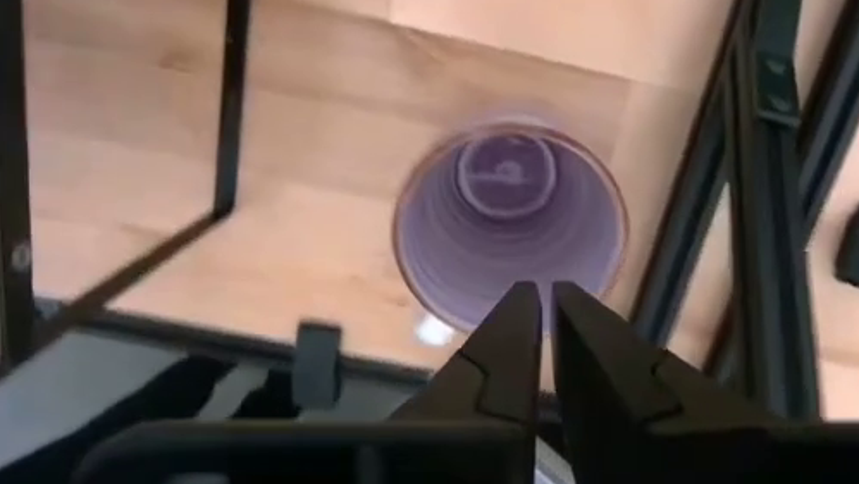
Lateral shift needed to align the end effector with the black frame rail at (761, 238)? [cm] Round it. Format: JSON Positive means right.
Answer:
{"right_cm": 9}
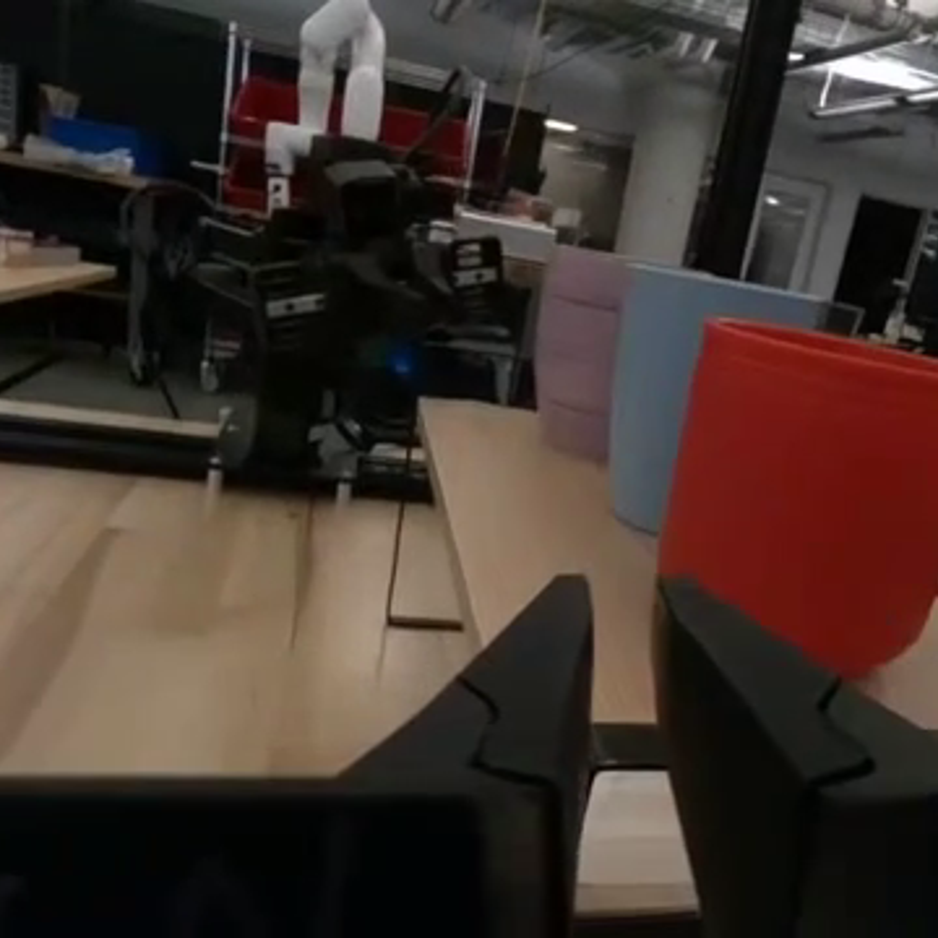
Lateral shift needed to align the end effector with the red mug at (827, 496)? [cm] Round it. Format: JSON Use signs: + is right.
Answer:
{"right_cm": 6}
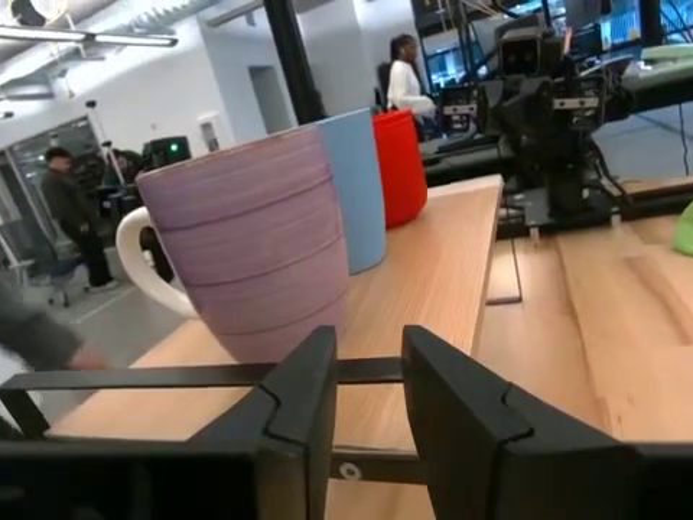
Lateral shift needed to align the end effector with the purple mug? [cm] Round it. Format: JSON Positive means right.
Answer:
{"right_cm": -4}
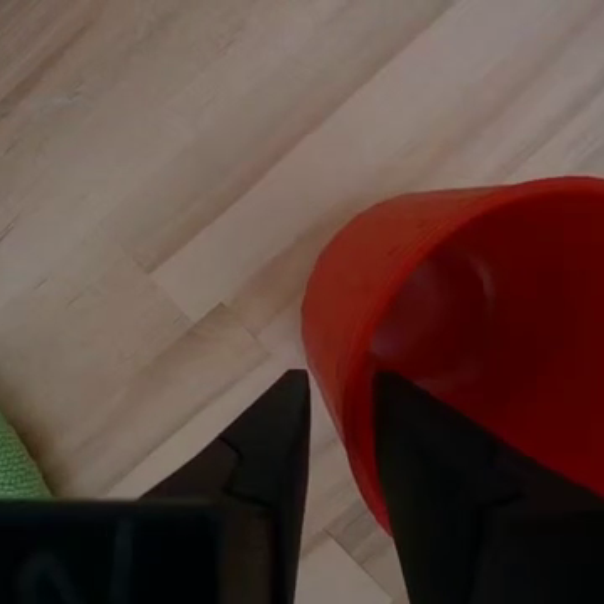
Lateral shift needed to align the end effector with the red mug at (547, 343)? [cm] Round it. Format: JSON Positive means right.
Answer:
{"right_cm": 6}
